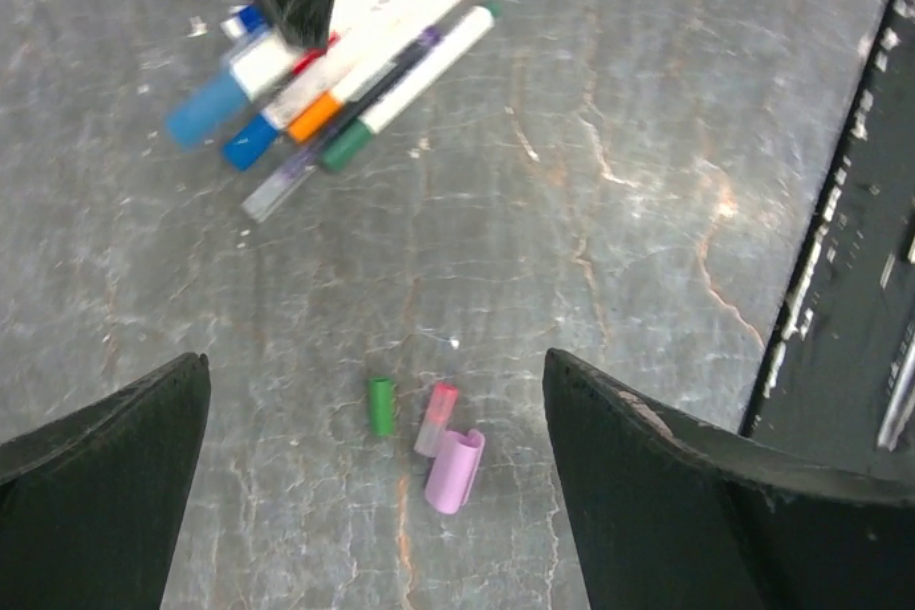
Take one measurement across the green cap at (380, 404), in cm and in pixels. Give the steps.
Actual size ≈ 3.3 cm
Edges: (380, 377), (380, 436)
Apparent size = 436 − 377 = 59 px
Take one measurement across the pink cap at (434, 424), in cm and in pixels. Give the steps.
Actual size ≈ 4.1 cm
Edges: (424, 456), (448, 384)
Apparent size = √((448 − 424)² + (456 − 384)²) = 76 px
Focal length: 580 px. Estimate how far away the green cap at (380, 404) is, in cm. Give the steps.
Distance from the camera = focal length × actual size / apparent size = 580 × 3.3 / 59 = 32.4 cm
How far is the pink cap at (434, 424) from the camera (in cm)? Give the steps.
Distance from the camera = focal length × actual size / apparent size = 580 × 4.1 / 76 = 31.3 cm
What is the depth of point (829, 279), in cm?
30.3
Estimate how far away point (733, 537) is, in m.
0.069
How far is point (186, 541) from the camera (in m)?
0.331
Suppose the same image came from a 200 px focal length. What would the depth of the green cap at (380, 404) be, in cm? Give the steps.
Distance from the camera = focal length × actual size / apparent size = 200 × 3.3 / 59 = 11.2 cm
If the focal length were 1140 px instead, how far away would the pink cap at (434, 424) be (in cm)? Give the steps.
Distance from the camera = focal length × actual size / apparent size = 1140 × 4.1 / 76 = 61.5 cm
